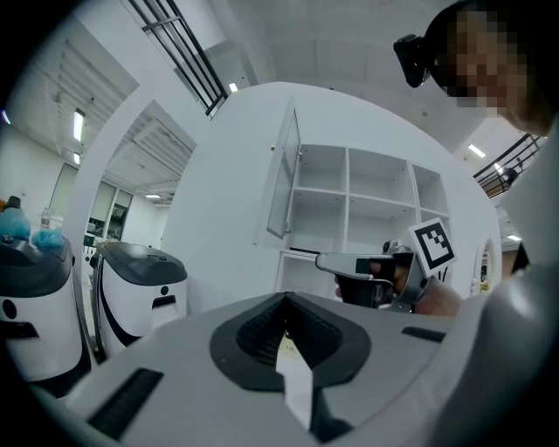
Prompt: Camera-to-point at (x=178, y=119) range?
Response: 100.1 centimeters

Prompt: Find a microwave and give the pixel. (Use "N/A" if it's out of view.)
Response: N/A

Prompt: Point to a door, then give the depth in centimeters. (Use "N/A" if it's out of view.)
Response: (x=280, y=188), 44.5 centimeters

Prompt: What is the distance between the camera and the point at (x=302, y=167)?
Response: 92.2 centimeters

